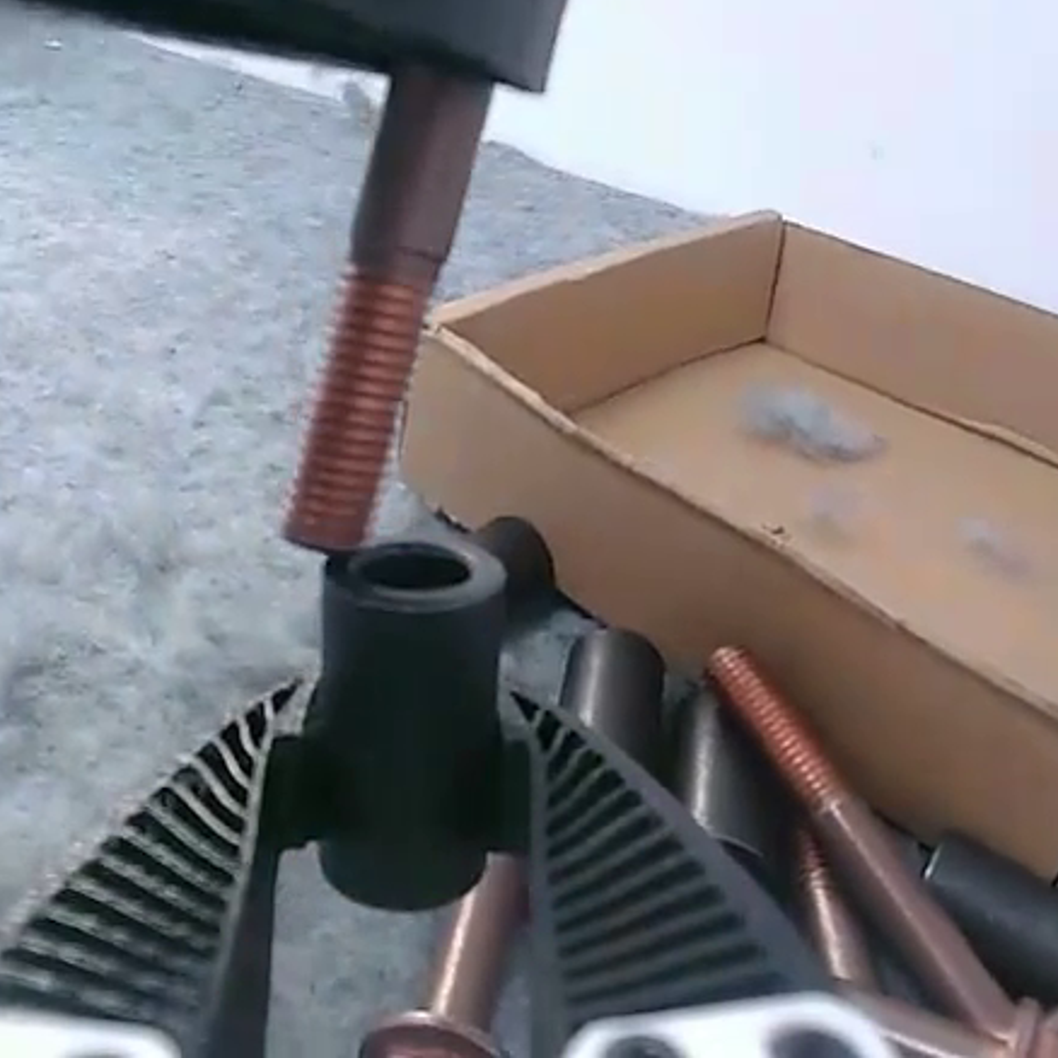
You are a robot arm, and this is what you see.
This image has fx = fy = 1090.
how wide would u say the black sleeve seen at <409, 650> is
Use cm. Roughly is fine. 2 cm
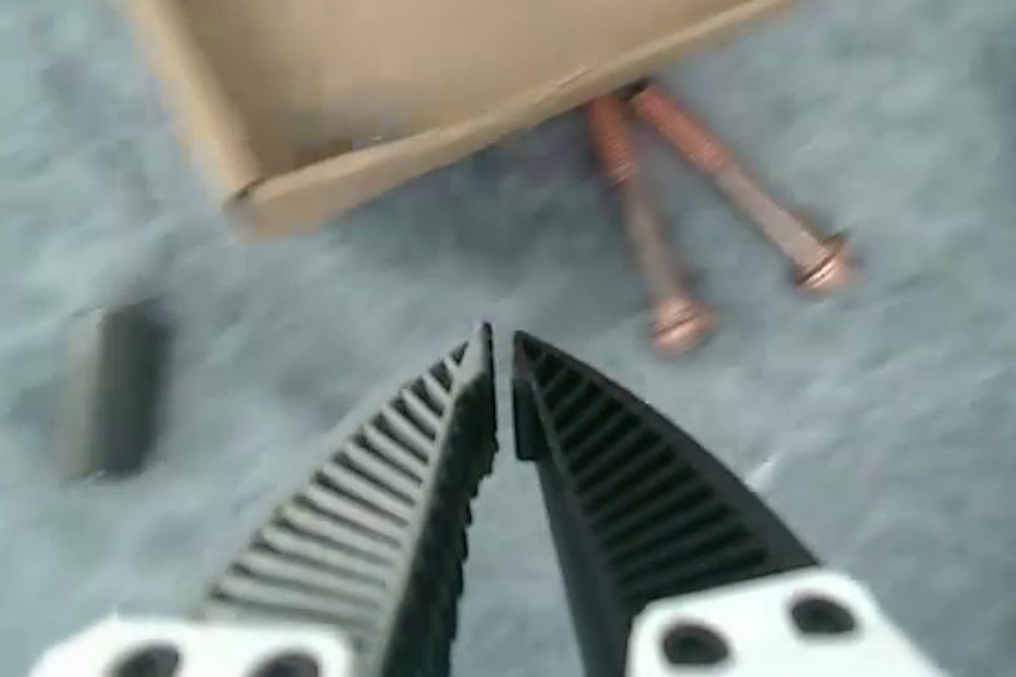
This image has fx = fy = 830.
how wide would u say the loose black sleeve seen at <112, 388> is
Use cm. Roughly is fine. 2 cm
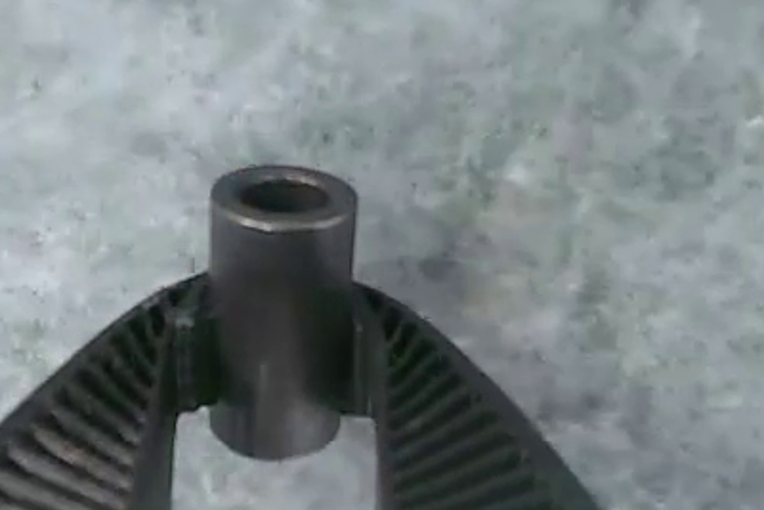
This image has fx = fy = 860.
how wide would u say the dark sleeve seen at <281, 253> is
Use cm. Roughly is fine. 2 cm
